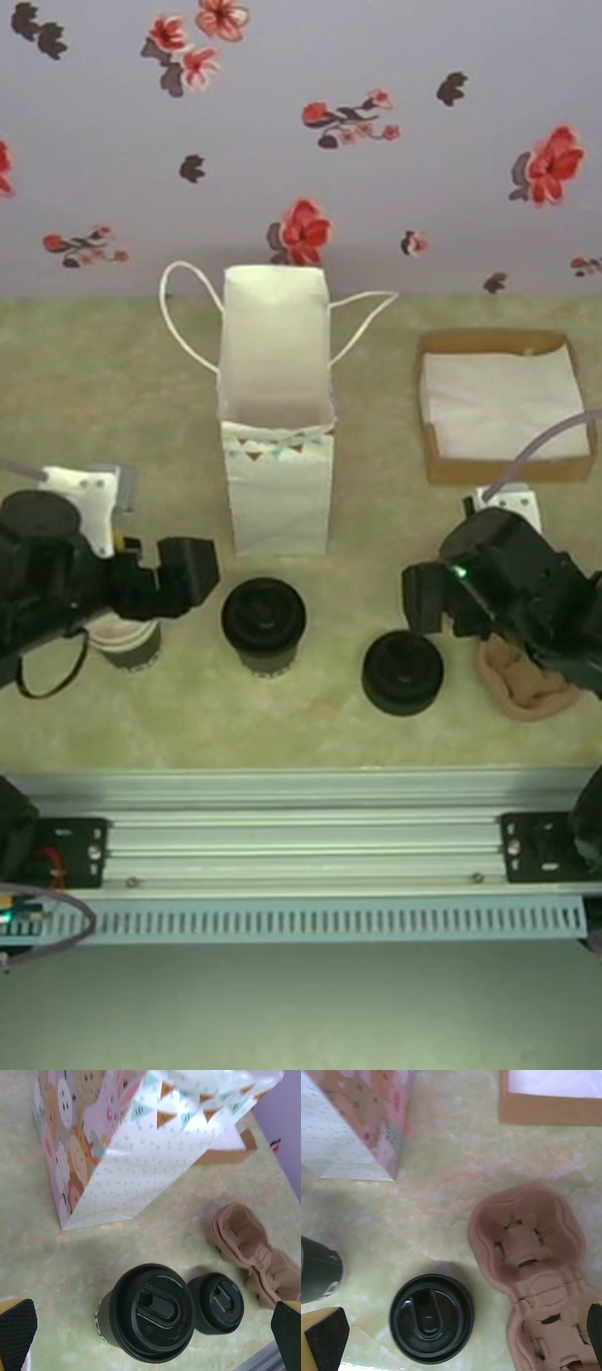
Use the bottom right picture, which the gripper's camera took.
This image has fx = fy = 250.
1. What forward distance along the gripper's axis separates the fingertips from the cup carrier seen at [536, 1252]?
168 millimetres
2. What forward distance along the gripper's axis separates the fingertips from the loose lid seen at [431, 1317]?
111 millimetres
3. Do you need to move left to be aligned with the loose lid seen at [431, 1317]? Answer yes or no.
yes
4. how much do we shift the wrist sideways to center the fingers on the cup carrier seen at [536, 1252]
82 millimetres right
